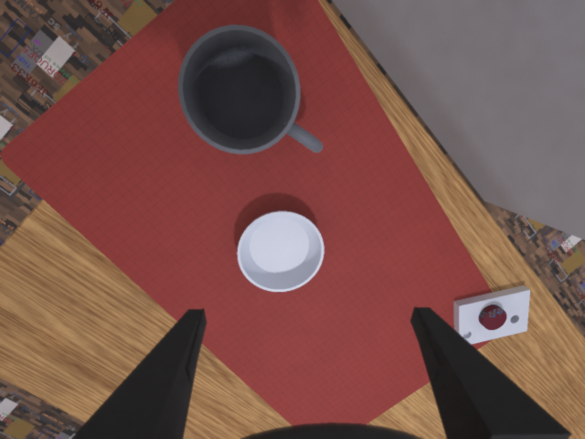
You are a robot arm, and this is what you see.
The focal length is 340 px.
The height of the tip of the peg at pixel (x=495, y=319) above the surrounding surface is 0.8 cm.
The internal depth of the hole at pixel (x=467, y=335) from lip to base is 0.5 cm.
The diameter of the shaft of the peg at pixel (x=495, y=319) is 3.1 cm.
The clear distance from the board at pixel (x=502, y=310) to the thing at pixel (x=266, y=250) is 18.7 cm.
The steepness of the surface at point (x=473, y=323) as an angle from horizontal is 1°.
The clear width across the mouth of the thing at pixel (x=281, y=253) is 8.2 cm.
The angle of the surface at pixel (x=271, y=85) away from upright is 90°.
